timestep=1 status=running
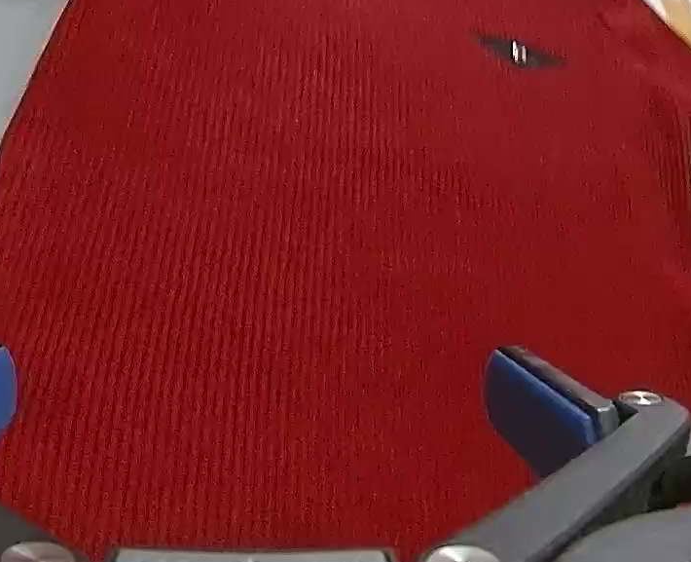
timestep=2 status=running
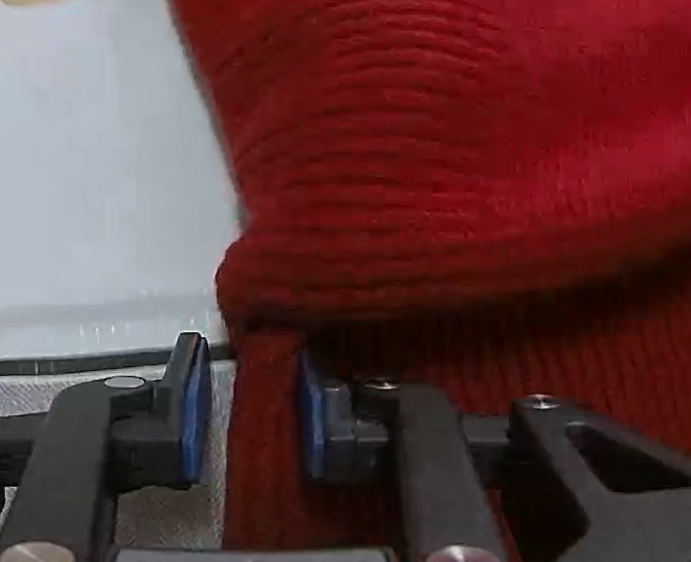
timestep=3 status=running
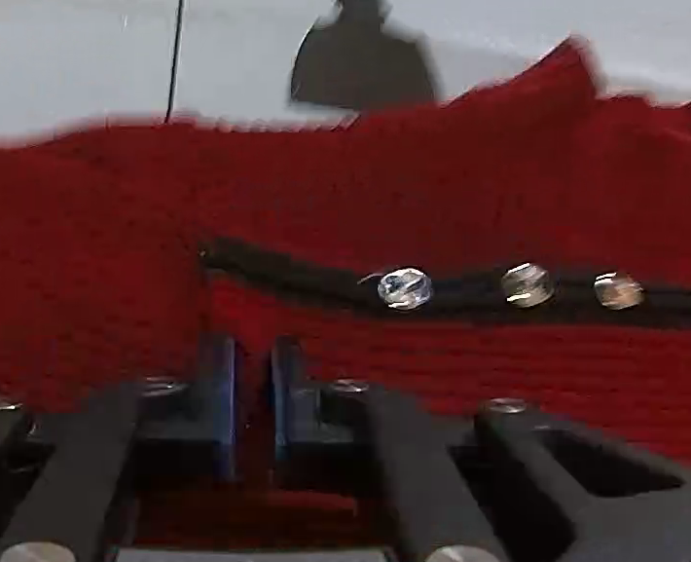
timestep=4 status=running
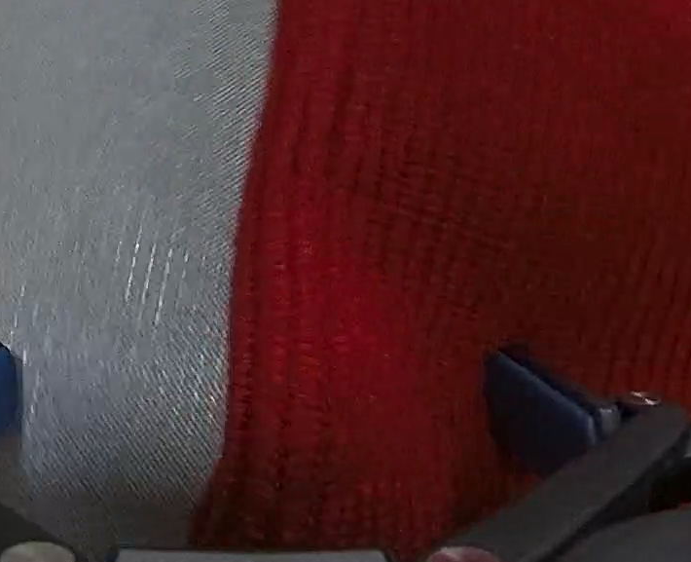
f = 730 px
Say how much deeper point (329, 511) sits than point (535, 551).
0.072 m
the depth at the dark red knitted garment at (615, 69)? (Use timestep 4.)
0.152 m
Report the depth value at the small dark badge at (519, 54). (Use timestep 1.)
0.521 m
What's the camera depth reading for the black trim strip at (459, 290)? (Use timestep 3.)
0.193 m
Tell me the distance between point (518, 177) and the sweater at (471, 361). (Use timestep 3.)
0.071 m
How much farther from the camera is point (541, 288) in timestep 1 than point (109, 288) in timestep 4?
0.274 m
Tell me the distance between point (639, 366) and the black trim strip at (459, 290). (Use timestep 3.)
0.060 m
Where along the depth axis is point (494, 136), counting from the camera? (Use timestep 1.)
0.474 m
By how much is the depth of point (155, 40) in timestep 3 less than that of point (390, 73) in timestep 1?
0.232 m
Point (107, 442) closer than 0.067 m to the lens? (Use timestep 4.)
no
